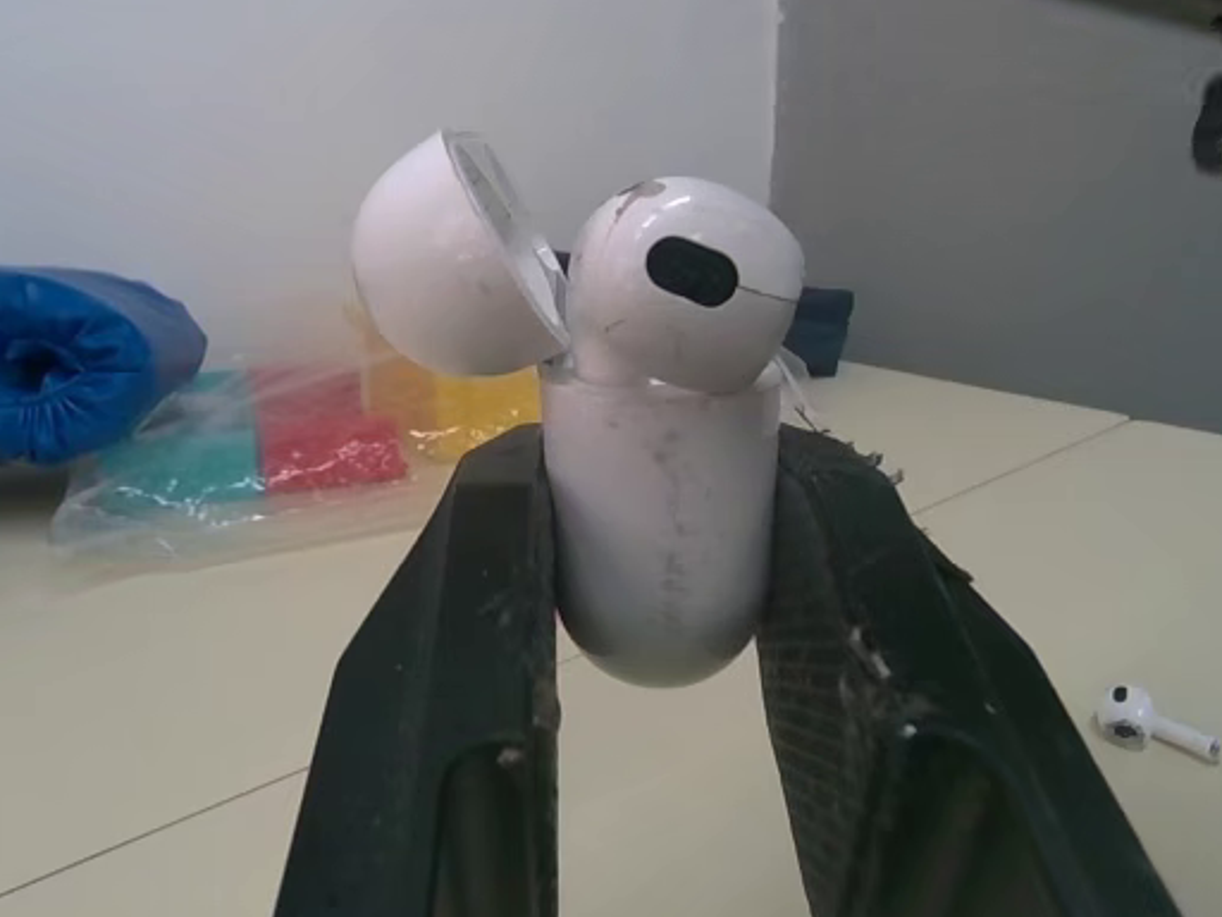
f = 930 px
Query: Depth reading at the white plastic earbud @ (683,290)? Use mm. Tell me briefly.
Result: The camera is separated from the white plastic earbud @ (683,290) by 70 mm.
Query: the white plastic earbud @ (683,290), width
Use mm. Tell me briefly.
Result: The white plastic earbud @ (683,290) measures 18 mm across.
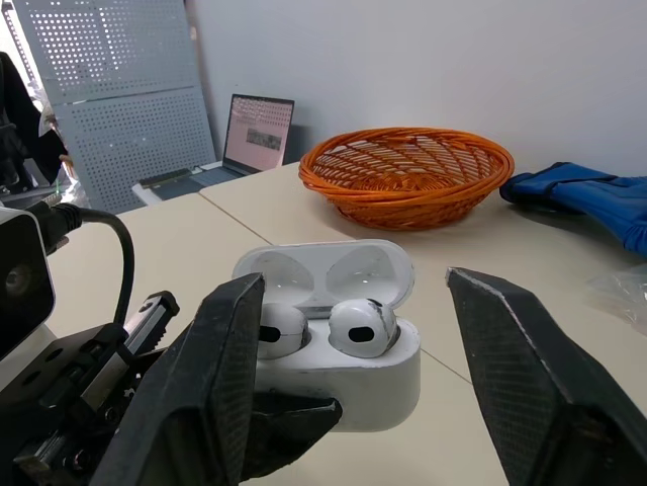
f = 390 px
Query: Depth reading at the earbud case @ (308,277)? Use mm. Tell me briefly.
Result: The camera is separated from the earbud case @ (308,277) by 139 mm.
